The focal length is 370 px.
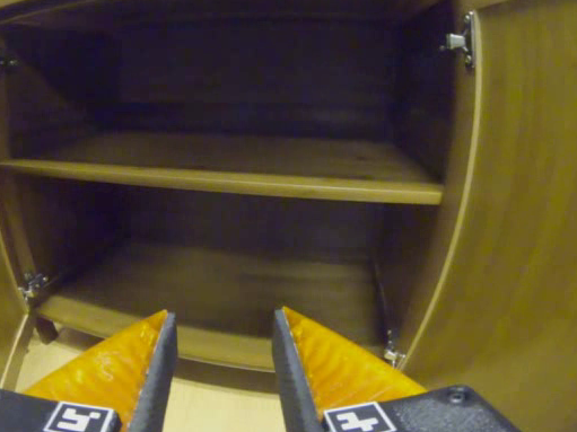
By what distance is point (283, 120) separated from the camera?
56.6 cm

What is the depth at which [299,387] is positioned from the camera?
98 millimetres

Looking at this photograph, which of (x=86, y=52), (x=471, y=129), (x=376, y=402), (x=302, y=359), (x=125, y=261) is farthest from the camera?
(x=125, y=261)

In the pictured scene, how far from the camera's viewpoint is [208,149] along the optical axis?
1.478 feet

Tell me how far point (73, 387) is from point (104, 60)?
0.623 metres

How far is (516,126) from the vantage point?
20.7 cm

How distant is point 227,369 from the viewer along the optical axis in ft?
1.806

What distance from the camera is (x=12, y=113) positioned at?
34.9 centimetres

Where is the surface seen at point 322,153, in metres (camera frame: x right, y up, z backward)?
(0.044, 0.088, -0.452)

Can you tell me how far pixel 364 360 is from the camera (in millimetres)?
112

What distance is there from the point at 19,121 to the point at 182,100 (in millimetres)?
277

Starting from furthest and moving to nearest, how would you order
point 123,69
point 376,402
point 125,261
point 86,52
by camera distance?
point 125,261 → point 123,69 → point 86,52 → point 376,402

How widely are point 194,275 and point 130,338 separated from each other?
537mm

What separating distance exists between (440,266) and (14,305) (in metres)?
0.551

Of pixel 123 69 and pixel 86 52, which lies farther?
pixel 123 69

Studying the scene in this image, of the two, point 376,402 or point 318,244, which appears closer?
point 376,402

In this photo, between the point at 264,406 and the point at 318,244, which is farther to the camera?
the point at 318,244

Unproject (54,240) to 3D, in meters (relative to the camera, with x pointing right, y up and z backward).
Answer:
(-0.372, -0.057, -0.496)

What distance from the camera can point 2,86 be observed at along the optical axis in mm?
318

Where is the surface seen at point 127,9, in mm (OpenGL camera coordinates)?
(-181, 274, -327)

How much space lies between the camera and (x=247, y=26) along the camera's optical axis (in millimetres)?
504

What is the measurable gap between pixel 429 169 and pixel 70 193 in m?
0.536

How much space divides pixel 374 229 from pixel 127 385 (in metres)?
0.634
